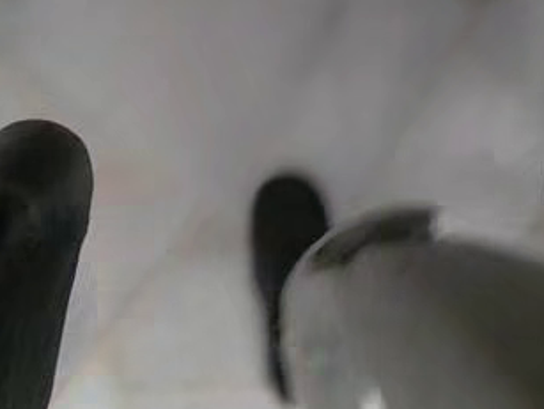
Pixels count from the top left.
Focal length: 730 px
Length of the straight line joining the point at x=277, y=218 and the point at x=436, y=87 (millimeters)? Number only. 172
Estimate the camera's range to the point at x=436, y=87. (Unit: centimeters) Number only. 60
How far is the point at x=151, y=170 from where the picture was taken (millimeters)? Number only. 584
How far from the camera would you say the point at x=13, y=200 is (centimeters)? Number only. 8
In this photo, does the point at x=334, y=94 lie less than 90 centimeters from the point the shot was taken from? Yes.
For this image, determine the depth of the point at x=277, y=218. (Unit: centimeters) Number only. 59
